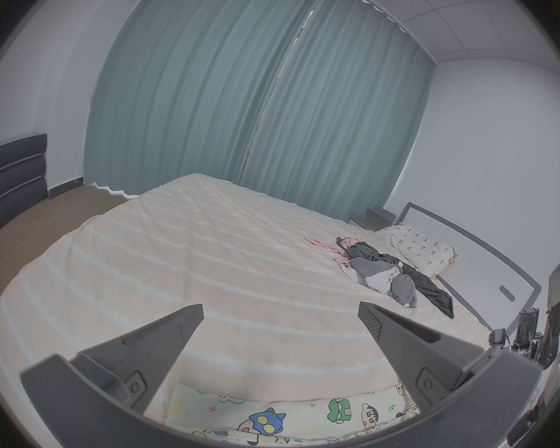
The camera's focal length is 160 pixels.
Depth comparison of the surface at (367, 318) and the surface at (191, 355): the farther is the surface at (191, 355).
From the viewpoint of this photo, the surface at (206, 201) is 696 millimetres away.
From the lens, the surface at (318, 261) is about 573 millimetres away.
